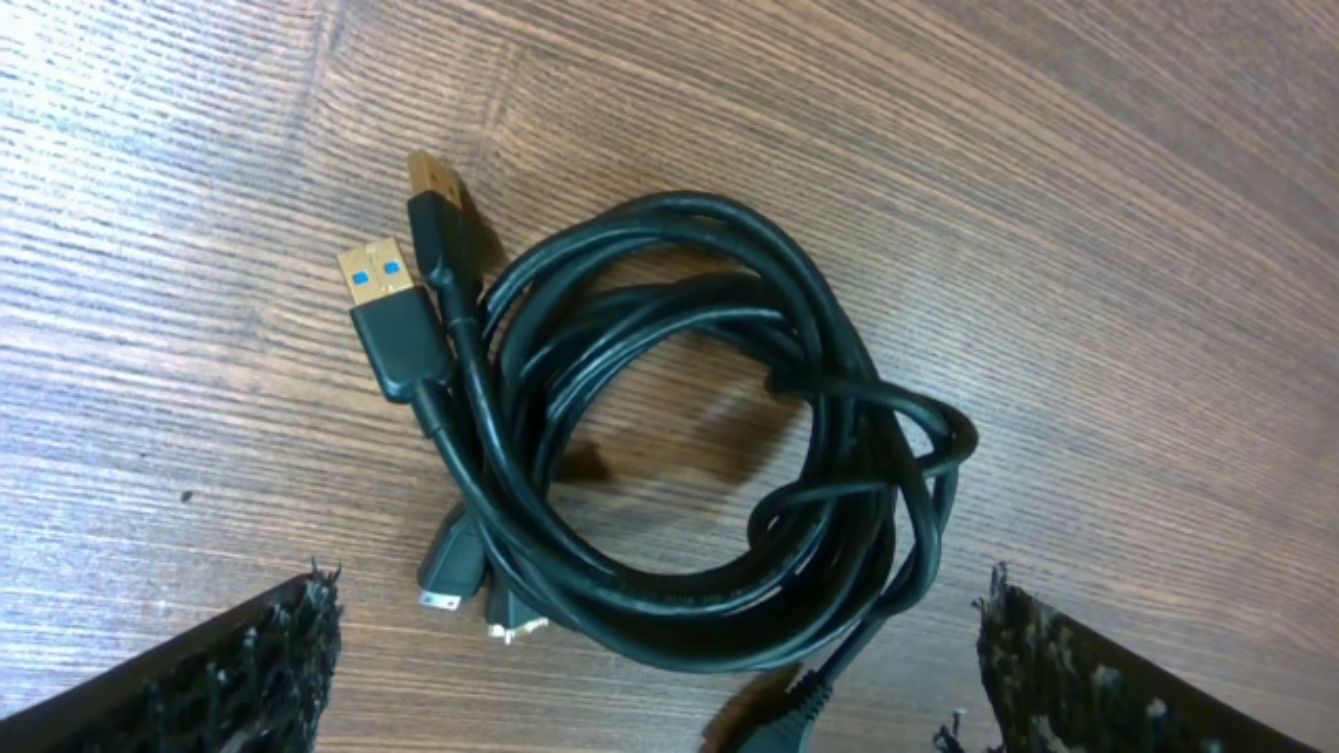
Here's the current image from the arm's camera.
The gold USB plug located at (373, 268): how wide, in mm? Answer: In reality, the gold USB plug located at (373, 268) is 12 millimeters wide.
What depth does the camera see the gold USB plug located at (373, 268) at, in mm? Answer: Along the camera's viewing axis, the gold USB plug located at (373, 268) is 131 millimeters out.
